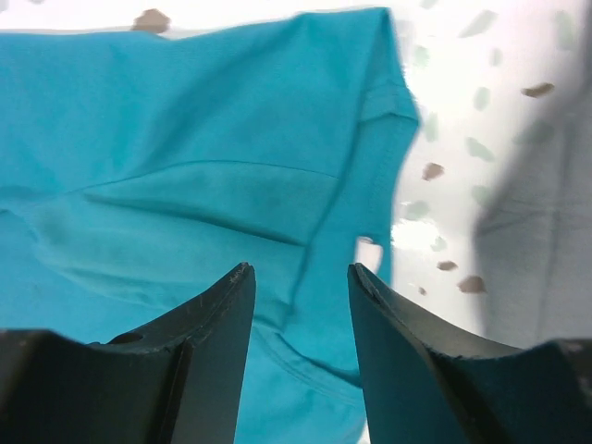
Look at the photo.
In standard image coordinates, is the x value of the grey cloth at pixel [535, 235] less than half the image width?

no

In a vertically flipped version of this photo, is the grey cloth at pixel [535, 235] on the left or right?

right

